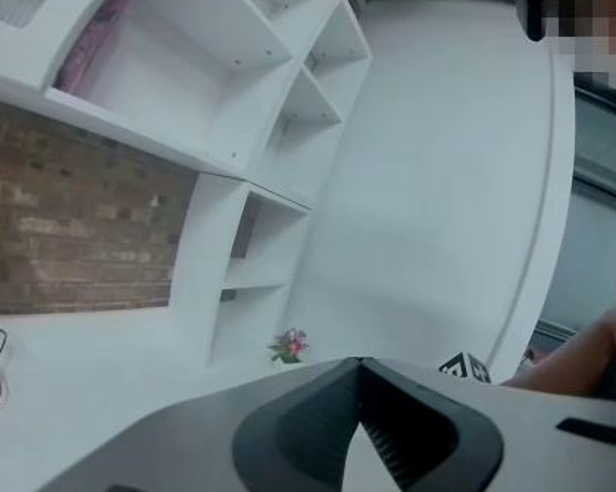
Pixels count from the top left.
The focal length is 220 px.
Query: How far is point column 341, row 266 from where the picture was taken? Reply in plain English.
Result: Point column 341, row 266 appears at a camera distance of 868 millimetres.
Query: How far is point column 375, row 59 from where the picture was taken? Reply in plain English.
Result: Point column 375, row 59 appears at a camera distance of 884 millimetres.
Query: How far is point column 338, row 344 from where the picture was taken? Reply in plain English.
Result: Point column 338, row 344 appears at a camera distance of 844 millimetres.
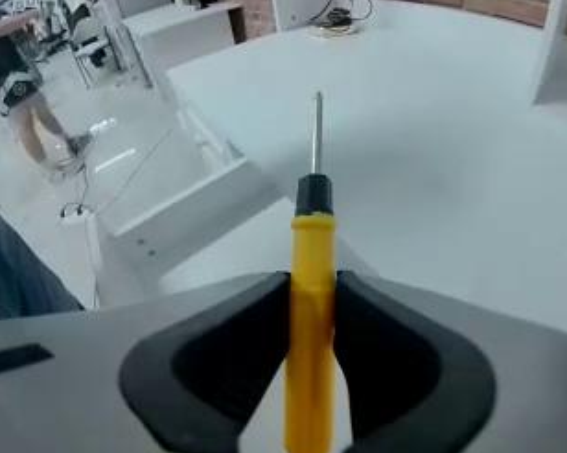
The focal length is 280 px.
Query: How far is point column 400, row 181 from where the picture was taken? Reply in plain English.
Result: Point column 400, row 181 appears at a camera distance of 291 millimetres.
Query: How far is point column 485, row 240 from where the picture was taken? Reply in plain English.
Result: Point column 485, row 240 appears at a camera distance of 228 millimetres.
Query: How far is point column 442, row 201 from where the picture was taken? Reply in plain English.
Result: Point column 442, row 201 appears at a camera distance of 262 millimetres.
